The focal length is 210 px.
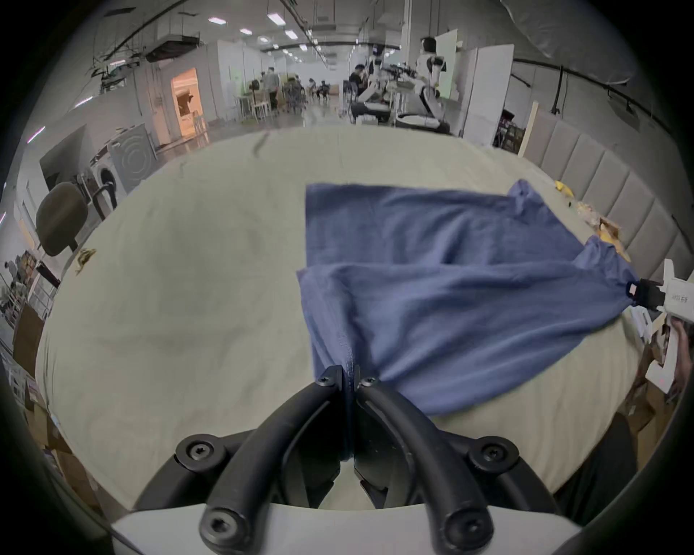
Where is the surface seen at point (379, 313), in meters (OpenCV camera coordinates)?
(0.027, 0.030, 0.172)

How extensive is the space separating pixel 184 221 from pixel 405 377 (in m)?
0.397

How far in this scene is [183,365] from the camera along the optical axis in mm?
142

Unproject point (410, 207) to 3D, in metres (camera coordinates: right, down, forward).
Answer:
(0.093, -0.106, 0.286)

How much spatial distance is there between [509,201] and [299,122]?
4.300 m

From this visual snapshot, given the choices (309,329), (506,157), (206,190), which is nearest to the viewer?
(309,329)

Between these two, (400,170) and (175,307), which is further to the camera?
(400,170)

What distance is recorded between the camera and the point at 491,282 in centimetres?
18.5

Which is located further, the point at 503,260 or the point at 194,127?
the point at 194,127

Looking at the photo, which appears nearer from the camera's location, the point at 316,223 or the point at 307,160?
the point at 316,223

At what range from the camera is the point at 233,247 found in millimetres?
234

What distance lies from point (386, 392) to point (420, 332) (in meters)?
0.093

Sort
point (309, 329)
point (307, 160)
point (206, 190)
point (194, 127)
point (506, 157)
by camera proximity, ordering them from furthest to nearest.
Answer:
point (194, 127), point (506, 157), point (307, 160), point (206, 190), point (309, 329)

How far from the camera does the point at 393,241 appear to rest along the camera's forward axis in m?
0.239

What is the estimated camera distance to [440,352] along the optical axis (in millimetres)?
147

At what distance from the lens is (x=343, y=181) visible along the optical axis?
1.111 feet

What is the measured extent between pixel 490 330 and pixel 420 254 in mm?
115

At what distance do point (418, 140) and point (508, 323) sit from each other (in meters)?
0.698

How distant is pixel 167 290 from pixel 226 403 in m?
0.165

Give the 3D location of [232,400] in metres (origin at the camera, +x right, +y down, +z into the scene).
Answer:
(-0.093, 0.099, 0.131)

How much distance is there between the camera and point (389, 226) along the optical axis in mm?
256

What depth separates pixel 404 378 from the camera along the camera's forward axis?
139mm

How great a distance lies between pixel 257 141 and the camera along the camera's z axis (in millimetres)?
573
